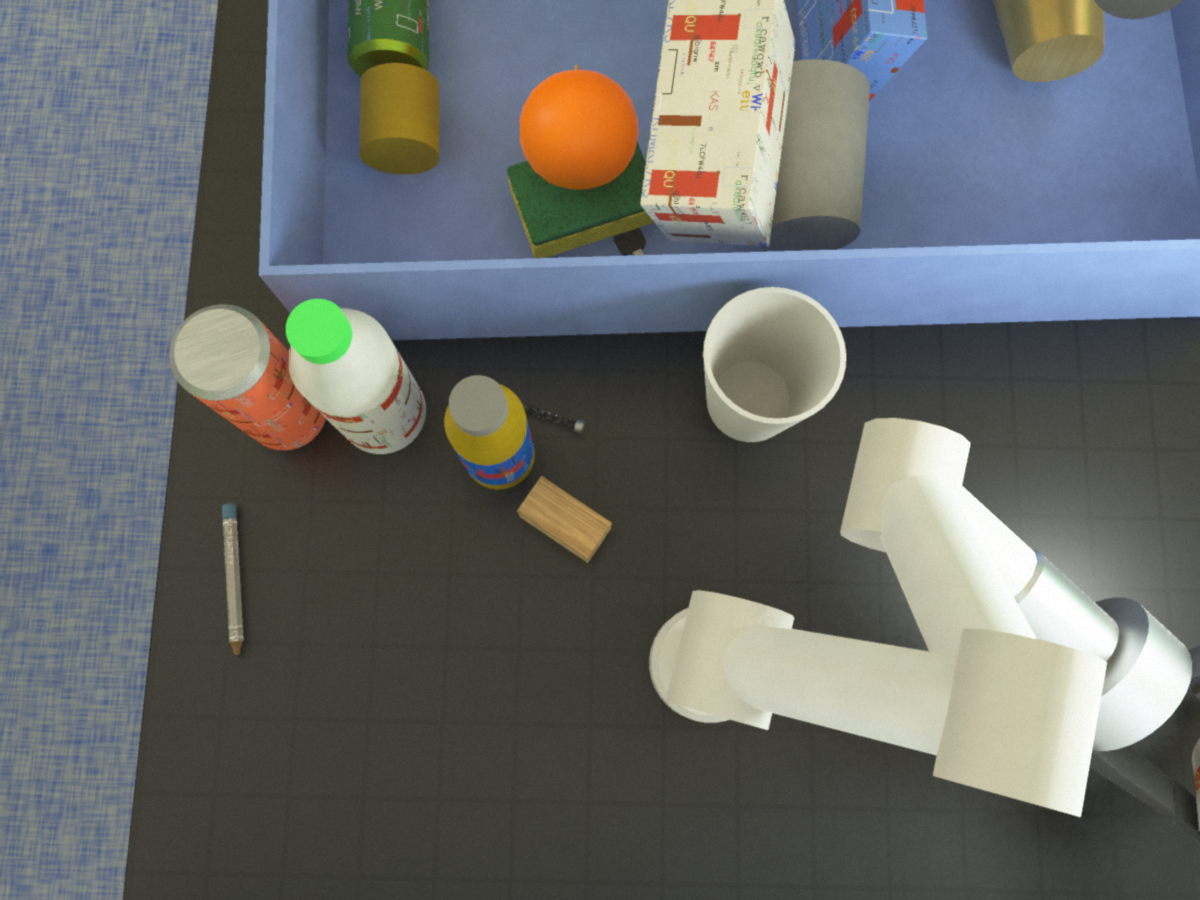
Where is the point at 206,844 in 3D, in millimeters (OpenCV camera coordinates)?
(-234, 235, 645)

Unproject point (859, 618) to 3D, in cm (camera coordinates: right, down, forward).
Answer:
(16.1, 10.5, 67.4)

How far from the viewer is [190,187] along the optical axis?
1623 mm

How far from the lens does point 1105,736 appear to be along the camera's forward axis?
0.531m

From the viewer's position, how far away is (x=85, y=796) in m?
1.440

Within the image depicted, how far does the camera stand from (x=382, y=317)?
66.7 centimetres

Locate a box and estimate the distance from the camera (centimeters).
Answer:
[719, 120], 58.7 centimeters

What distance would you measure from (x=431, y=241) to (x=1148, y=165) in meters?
0.488

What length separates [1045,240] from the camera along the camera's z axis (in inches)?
28.50

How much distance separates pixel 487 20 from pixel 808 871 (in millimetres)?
597

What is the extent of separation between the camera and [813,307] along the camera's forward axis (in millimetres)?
612

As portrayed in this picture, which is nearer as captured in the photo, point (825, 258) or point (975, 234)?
point (825, 258)

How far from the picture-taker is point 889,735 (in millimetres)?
439

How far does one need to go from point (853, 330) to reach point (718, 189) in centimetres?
17.7

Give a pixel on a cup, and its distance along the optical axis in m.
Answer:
(821, 158), 0.647 m

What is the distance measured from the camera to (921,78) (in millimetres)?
748

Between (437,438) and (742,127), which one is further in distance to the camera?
(437,438)

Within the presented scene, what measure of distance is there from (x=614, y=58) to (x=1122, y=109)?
1.151 feet

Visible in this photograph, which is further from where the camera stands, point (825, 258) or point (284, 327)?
point (284, 327)
